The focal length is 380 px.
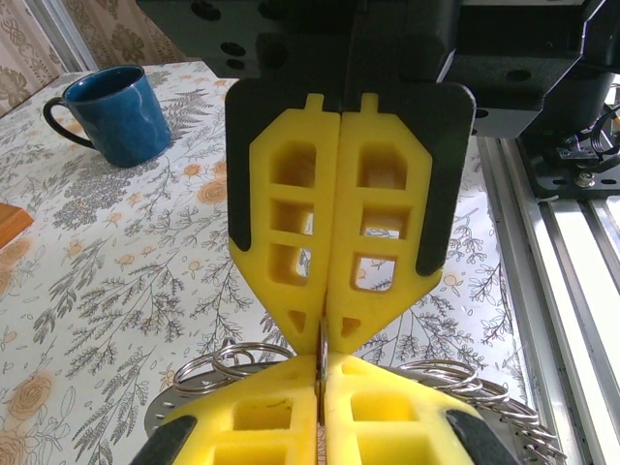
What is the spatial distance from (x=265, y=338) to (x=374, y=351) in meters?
0.073

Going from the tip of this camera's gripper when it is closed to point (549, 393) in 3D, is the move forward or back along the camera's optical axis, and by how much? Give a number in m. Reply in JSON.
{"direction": "forward", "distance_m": 0.114}

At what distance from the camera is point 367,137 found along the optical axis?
7.8 centimetres

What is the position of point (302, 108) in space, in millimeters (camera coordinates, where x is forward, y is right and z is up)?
(81, -2, 27)

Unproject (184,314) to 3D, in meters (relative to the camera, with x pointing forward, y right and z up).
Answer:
(0.281, -0.096, -0.061)

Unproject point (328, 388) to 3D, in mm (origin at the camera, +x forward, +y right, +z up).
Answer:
(72, 3, -30)

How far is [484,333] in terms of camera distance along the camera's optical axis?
9.34 inches

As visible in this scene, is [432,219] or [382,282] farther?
[382,282]

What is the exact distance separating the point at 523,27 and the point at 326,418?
0.321 ft

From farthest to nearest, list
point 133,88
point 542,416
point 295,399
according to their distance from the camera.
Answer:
point 133,88 > point 542,416 > point 295,399

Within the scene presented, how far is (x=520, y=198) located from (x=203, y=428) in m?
0.325

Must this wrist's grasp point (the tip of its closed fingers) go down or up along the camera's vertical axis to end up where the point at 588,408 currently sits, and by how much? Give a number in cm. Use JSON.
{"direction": "down", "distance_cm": 6.0}

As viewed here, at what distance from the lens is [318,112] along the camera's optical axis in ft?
0.262

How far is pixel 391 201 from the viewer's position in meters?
0.081

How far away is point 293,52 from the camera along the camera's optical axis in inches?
3.22

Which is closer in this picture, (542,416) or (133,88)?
(542,416)

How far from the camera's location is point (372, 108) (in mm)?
77

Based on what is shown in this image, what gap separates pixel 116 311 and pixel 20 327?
0.259 ft

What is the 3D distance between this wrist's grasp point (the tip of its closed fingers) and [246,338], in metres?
0.177

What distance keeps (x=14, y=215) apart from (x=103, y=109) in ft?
0.455

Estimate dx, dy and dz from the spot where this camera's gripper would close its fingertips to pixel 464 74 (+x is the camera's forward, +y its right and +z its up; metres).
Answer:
(0.007, 0.039, 0.077)

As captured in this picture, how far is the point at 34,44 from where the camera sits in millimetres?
670

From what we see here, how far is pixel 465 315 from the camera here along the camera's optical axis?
24.8cm

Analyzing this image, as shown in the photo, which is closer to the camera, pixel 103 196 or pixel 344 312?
pixel 344 312

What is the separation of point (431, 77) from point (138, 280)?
11.81 inches

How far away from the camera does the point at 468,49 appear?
0.304 ft

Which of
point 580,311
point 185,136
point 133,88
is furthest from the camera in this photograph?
point 185,136
